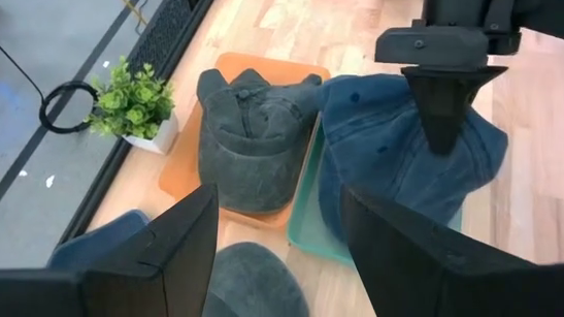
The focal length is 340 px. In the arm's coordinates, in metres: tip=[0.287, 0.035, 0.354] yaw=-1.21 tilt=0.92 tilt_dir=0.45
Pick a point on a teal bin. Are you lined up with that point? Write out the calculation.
Teal bin: at (308, 235)
Going straight down, the gripper lands at: (286, 300)
Gap right in the image ≈ 0.036 m
Gap up in the image ≈ 0.086 m
Image right, in the arm's axes = (cos(yaw), sin(yaw)) = (cos(-1.21), sin(-1.21)) = (0.353, -0.936)
Image up, in the arm's axes = (-sin(yaw), cos(yaw)) = (0.936, 0.353)
Move = gap right × image right + gap up × image up = 0.036 × (0.353, -0.936) + 0.086 × (0.936, 0.353) = (0.093, -0.003) m
Goal = tip + move = (0.287, 0.035) + (0.093, -0.003) = (0.380, 0.032) m
Length of the move = √(0.093² + (-0.003)²) = 0.093 m
Lined up (within 0.02 m)? 0.093 ≥ 0.02, so no
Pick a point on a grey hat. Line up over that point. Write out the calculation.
Grey hat: at (258, 115)
Going straight down, the gripper lands at: (286, 300)
Gap right in the image ≈ -0.025 m
Gap up in the image ≈ 0.243 m
Image right, in the arm's axes = (cos(yaw), sin(yaw)) = (cos(-1.21), sin(-1.21)) = (0.353, -0.936)
Image up, in the arm's axes = (-sin(yaw), cos(yaw)) = (0.936, 0.353)
Move = gap right × image right + gap up × image up = -0.025 × (0.353, -0.936) + 0.243 × (0.936, 0.353) = (0.219, 0.109) m
Goal = tip + move = (0.287, 0.035) + (0.219, 0.109) = (0.506, 0.144) m
Length of the move = √(0.219² + 0.109²) = 0.245 m
Already lined up (within 0.02 m)? 0.245 ≥ 0.02, so no
